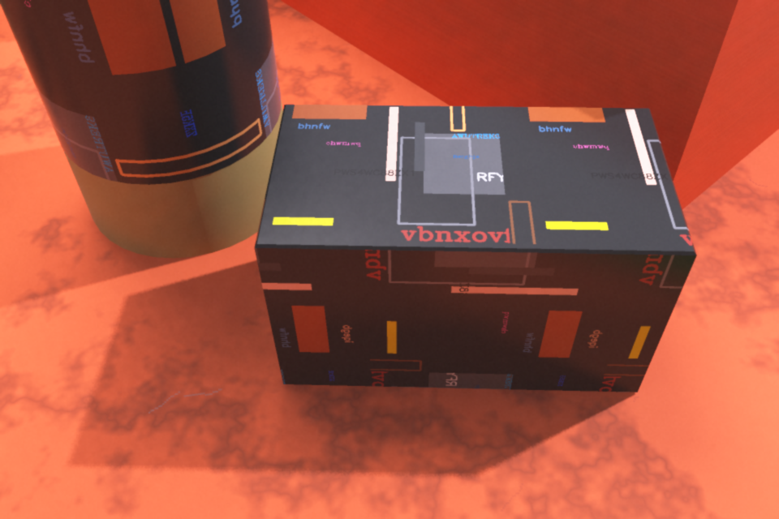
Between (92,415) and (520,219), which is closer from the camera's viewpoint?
(520,219)

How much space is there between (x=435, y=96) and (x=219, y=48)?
0.489 feet

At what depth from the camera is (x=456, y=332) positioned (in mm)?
237

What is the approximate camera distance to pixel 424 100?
1.222 feet

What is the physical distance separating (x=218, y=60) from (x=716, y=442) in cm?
20.7

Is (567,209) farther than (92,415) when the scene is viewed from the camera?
No

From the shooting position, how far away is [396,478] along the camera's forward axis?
240 millimetres

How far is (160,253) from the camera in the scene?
30.3 centimetres

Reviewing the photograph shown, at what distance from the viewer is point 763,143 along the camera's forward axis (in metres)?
0.348

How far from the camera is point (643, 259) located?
0.209 metres

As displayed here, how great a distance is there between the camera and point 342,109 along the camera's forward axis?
0.825 ft

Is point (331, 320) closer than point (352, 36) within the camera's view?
Yes

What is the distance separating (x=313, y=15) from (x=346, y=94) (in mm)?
72

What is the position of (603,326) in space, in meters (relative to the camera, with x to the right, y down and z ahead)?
(0.066, 0.021, 0.232)

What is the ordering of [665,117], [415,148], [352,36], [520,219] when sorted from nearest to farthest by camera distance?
[520,219], [415,148], [665,117], [352,36]

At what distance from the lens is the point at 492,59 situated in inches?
12.99

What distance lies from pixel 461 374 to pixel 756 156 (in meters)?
0.187

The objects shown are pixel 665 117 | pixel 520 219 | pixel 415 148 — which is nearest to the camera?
pixel 520 219

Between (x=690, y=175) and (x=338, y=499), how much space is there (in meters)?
0.185

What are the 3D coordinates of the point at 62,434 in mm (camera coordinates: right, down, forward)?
(-109, 58, 252)

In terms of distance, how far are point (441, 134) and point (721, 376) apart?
130 millimetres

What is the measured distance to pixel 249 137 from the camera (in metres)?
0.281

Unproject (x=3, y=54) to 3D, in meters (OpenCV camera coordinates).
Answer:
(-0.207, -0.110, 0.404)
